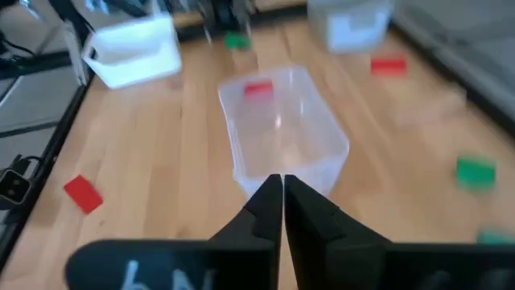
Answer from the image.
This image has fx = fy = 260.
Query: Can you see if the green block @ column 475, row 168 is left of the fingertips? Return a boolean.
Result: false
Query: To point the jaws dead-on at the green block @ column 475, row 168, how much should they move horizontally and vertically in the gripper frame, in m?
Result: Move 0.268 m to the right and 0.091 m down.
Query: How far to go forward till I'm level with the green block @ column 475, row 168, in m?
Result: 0.203 m from the fingertips.
